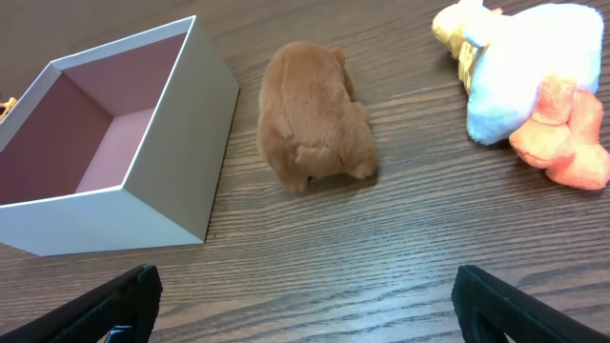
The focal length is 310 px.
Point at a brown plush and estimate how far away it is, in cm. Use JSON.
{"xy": [316, 144], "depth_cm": 20.6}
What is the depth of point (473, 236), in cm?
19.6
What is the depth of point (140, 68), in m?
0.343
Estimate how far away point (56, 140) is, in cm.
32.7
